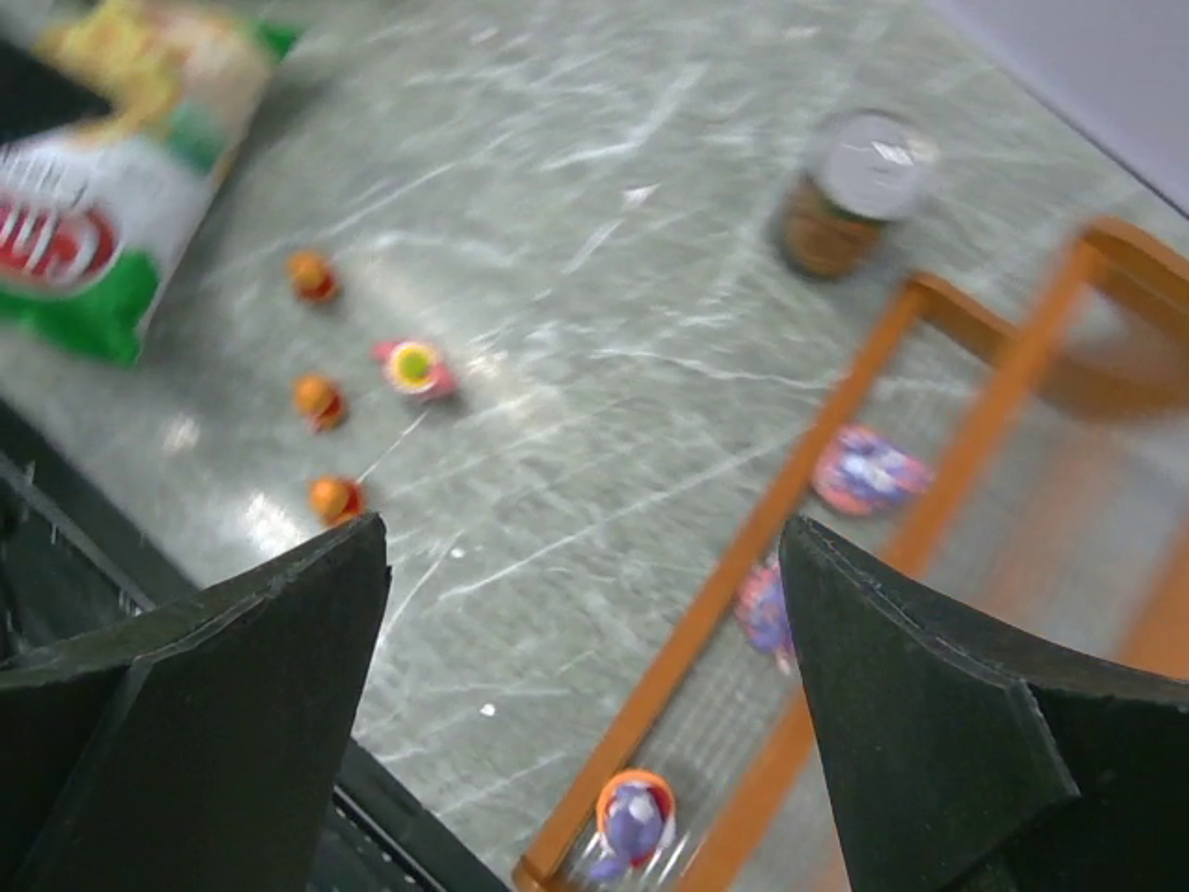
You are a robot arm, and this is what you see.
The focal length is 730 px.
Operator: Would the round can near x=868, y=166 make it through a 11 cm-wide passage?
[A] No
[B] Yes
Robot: B
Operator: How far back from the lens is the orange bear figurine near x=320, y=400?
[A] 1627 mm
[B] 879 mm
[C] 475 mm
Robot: C
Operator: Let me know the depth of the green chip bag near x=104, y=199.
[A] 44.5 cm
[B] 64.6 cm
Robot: A
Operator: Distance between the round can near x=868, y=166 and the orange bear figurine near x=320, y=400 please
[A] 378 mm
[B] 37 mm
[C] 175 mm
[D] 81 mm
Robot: A
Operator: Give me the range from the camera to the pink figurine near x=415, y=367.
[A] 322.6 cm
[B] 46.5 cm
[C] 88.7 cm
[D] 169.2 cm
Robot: B
